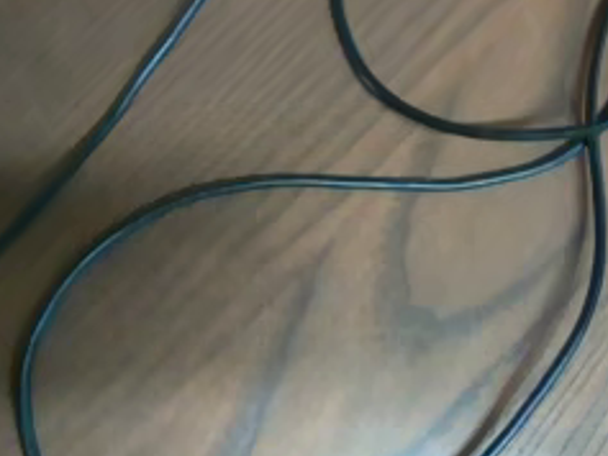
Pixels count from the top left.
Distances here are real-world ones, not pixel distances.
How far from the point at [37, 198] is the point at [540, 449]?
Between the point at [540, 449] and the point at [37, 198], the distance is 20.2 cm.
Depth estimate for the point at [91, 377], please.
The distance between the lens and the point at [91, 377] is 29.6 cm.
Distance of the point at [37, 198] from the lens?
Measured from the camera, the point at [37, 198] is 30.8 cm away.
